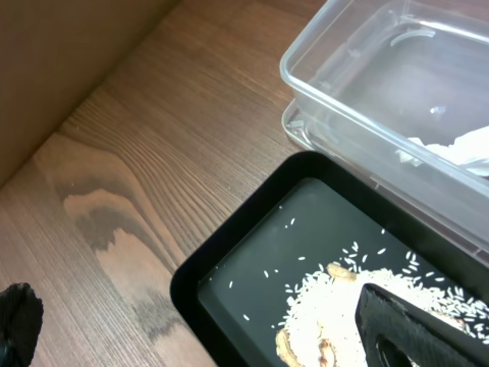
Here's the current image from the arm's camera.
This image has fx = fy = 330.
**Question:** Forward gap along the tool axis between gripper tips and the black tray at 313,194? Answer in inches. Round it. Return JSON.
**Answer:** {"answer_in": 8}

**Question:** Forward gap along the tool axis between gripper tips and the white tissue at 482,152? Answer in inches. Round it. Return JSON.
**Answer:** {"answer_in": 6}

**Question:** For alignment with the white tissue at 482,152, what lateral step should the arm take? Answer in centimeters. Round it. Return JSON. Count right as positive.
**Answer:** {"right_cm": 22}

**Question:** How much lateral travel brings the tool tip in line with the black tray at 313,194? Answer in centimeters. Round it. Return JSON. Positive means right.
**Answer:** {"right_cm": 11}

